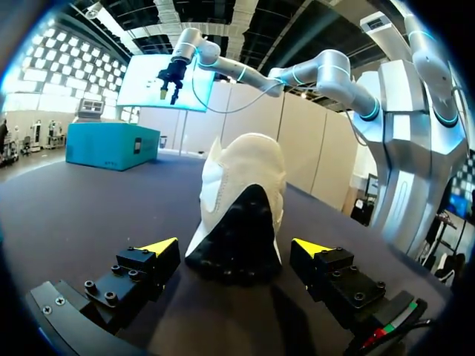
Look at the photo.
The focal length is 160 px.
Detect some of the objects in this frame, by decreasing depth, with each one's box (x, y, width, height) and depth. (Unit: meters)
large display screen: [117, 54, 97, 57]; 1.205 m
white and black shoe: [186, 134, 100, 151]; 0.107 m

